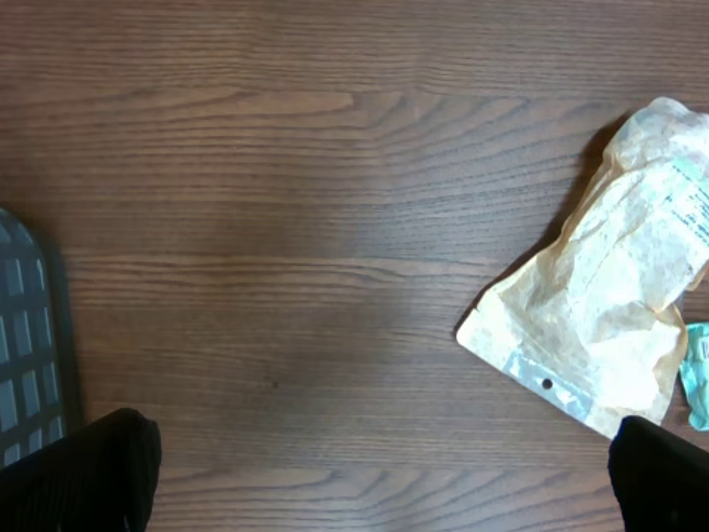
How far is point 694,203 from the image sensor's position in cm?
29.3

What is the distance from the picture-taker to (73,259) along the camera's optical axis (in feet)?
1.22

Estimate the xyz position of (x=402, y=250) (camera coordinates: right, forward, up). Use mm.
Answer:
(36, 361, 12)

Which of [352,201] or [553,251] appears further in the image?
[352,201]

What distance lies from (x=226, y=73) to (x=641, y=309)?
344 mm

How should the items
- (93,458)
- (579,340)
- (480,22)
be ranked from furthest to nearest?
1. (480,22)
2. (579,340)
3. (93,458)

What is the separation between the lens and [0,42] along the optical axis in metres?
0.37

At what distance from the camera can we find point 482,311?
1.143 ft

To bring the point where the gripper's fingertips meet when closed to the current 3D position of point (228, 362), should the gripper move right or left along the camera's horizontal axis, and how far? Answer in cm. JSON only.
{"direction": "left", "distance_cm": 9.9}

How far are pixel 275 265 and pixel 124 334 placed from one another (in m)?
0.13

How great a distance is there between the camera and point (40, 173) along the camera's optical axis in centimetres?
37.0

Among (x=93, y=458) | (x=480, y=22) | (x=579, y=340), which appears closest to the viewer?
(x=93, y=458)

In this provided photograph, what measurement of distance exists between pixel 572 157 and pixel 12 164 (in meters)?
0.42

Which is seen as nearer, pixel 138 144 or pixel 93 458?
pixel 93 458

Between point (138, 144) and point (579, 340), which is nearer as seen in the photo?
point (579, 340)

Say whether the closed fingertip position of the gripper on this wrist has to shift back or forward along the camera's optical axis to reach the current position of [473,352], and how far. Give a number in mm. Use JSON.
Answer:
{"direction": "forward", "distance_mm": 256}

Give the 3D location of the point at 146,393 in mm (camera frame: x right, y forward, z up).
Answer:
(-157, 371, -97)

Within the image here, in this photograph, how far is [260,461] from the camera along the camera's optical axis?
36.9 centimetres

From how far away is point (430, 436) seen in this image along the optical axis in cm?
36.4

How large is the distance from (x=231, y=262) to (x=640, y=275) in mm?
292

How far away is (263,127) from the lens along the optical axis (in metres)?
0.36

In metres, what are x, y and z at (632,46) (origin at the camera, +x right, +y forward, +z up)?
(0.211, 0.351, 0.167)

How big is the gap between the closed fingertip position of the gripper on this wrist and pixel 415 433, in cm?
28.8

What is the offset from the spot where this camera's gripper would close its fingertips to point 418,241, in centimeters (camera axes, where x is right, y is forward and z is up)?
(4.4, 26.5, 5.2)

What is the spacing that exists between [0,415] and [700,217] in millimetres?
426

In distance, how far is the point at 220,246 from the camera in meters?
0.37

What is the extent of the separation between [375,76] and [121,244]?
22.9cm
